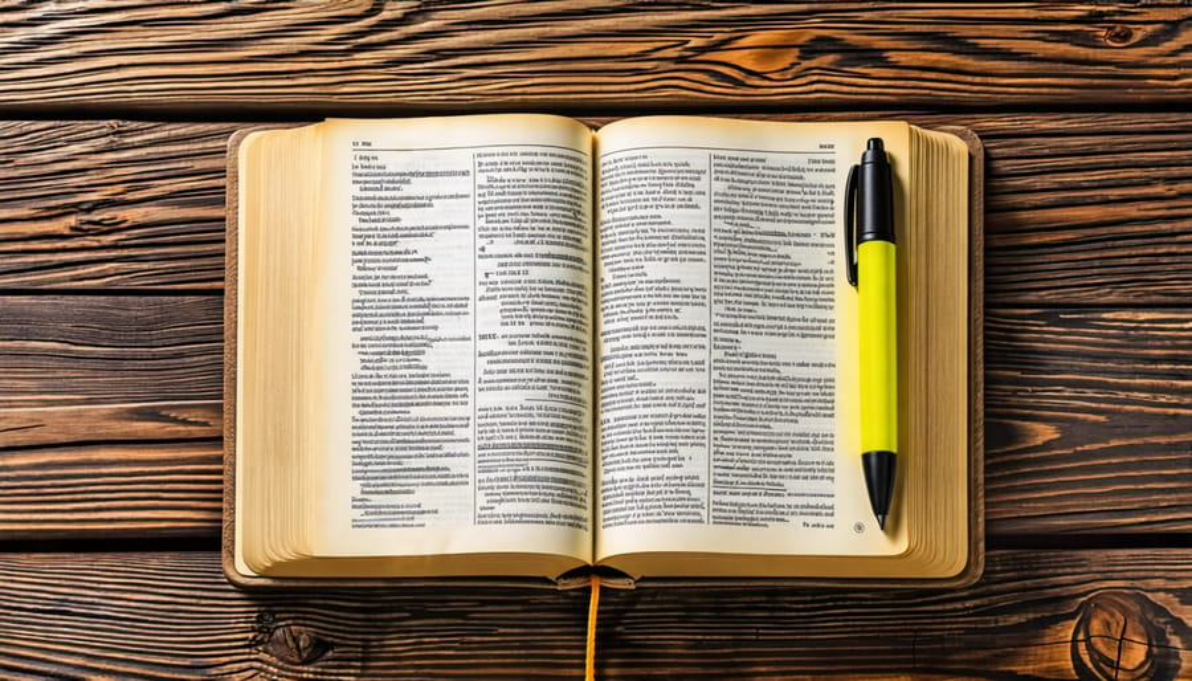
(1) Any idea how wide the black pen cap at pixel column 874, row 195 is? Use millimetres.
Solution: 13 millimetres
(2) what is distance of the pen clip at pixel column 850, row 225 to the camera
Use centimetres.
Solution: 64.2 centimetres
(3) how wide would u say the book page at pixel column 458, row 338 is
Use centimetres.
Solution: 9.8 centimetres
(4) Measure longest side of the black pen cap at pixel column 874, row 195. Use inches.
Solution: 1.5 inches
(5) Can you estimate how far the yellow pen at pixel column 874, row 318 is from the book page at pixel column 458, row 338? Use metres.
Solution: 0.152 metres
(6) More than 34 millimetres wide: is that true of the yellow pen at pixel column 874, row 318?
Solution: no
